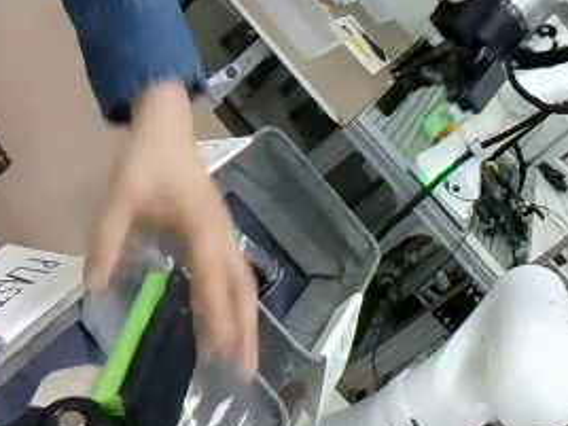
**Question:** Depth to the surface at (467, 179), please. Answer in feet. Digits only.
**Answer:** 6.3

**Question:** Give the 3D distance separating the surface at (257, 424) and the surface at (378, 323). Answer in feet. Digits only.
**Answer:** 5.7

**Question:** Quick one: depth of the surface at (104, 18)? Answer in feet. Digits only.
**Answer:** 1.8

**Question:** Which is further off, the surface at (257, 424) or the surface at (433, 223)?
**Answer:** surface at (433, 223)

